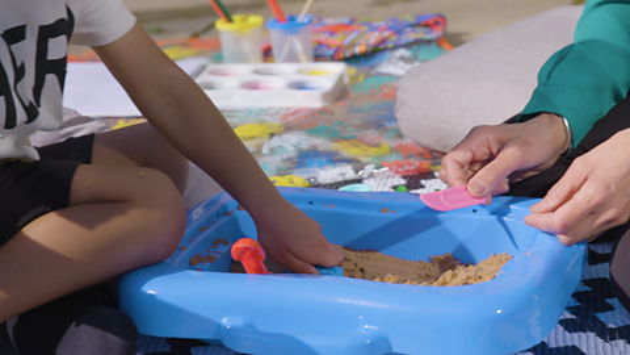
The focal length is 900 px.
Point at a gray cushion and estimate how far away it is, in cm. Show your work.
Pixel: (481, 79)
Opposite edges: (400, 129), (583, 7)
Apparent size = √((583 - 400)² + (129 - 7)²) = 220 px
Physical size ≈ 32.7 cm
Depth = focal length × physical size / apparent size = 900 × 32.7 / 220 = 133.8 cm
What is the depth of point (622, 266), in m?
0.973
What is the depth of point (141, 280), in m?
0.943
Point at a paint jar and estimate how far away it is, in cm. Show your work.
Pixel: (292, 38)
Opposite edges: (286, 16), (302, 62)
Apparent size = √((302 - 286)² + (62 - 16)²) = 49 px
Physical size ≈ 9.3 cm
Depth = focal length × physical size / apparent size = 900 × 9.3 / 49 = 170.8 cm
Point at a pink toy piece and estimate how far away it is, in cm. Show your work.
Pixel: (450, 199)
Opposite edges: (420, 199), (484, 197)
Apparent size = √((484 - 420)² + (199 - 197)²) = 64 px
Physical size ≈ 7.2 cm
Depth = focal length × physical size / apparent size = 900 × 7.2 / 64 = 101.2 cm
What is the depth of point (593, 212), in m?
0.957
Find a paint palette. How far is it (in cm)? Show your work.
Pixel: (273, 84)
Opposite edges: (201, 86), (347, 82)
Apparent size = √((347 - 201)² + (86 - 82)²) = 146 px
Physical size ≈ 25.9 cm
Depth = focal length × physical size / apparent size = 900 × 25.9 / 146 = 159.7 cm
